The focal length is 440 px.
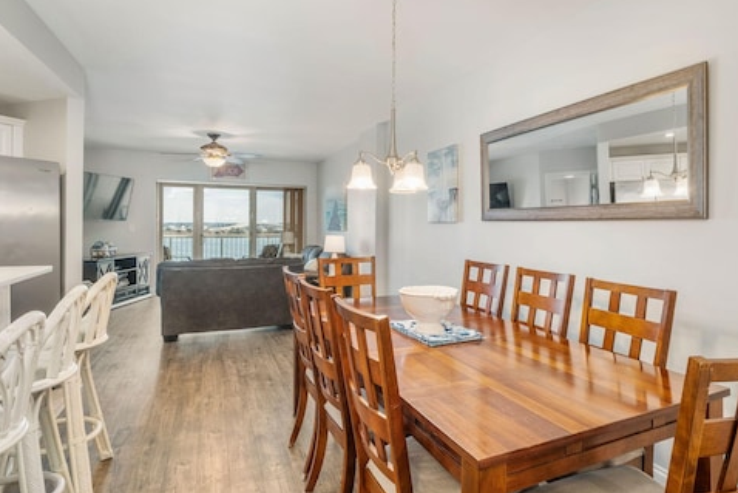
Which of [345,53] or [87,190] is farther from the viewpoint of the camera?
[87,190]

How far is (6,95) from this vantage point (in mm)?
3846

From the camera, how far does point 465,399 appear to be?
1.35 m

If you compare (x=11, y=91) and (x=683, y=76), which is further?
(x=11, y=91)

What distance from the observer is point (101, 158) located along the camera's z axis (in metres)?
7.85

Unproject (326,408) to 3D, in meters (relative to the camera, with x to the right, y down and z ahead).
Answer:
(-0.18, 0.73, 2.09)

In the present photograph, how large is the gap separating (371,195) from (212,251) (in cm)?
445

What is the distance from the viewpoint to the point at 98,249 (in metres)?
7.47

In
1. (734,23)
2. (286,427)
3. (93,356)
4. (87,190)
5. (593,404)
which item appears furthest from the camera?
(87,190)

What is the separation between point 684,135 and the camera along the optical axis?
6.14 feet

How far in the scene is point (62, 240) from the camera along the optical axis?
3987 millimetres

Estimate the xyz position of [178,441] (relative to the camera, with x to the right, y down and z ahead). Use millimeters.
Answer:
(-1092, 1127, 2804)

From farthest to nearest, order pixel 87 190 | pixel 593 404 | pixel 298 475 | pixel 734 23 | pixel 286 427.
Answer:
1. pixel 87 190
2. pixel 286 427
3. pixel 298 475
4. pixel 734 23
5. pixel 593 404

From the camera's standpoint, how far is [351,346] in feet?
4.79

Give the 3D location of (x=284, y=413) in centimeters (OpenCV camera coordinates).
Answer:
(-54, 111, 313)

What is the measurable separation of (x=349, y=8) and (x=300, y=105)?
2366 millimetres

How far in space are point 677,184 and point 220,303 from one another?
444 centimetres

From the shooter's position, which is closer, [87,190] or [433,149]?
[433,149]

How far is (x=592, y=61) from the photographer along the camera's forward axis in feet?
7.80

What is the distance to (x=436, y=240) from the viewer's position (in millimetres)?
4199

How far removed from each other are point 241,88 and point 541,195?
2.98 m

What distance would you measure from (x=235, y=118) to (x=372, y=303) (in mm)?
3632

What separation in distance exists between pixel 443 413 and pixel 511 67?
8.69 ft
